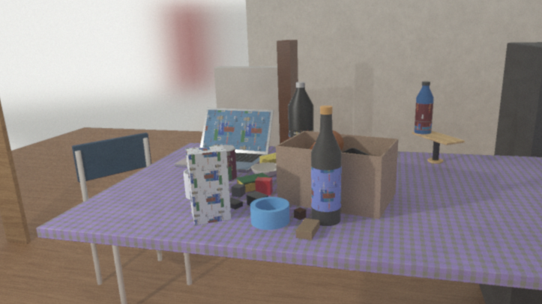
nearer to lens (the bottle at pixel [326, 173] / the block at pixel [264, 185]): the bottle
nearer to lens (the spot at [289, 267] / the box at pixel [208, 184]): the box at pixel [208, 184]
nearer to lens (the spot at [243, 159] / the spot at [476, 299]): the spot at [243, 159]
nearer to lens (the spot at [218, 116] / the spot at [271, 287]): the spot at [218, 116]
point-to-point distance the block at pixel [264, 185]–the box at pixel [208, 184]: 0.24 m
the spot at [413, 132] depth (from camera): 1.58 m
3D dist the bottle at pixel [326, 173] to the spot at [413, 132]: 0.70 m
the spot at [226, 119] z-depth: 1.76 m
